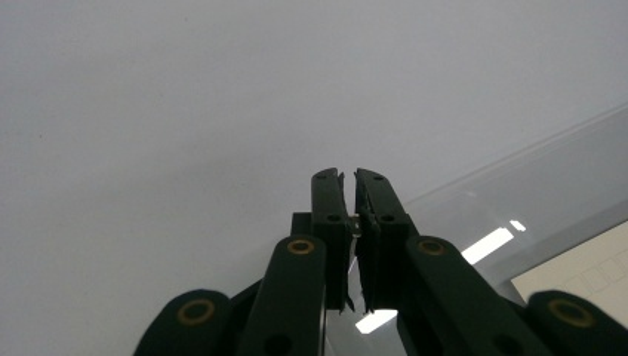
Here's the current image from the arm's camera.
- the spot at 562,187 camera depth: 17 cm
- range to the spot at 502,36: 20 cm
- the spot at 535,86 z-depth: 19 cm
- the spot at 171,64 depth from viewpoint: 17 cm
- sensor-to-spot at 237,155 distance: 15 cm
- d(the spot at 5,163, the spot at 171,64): 8 cm
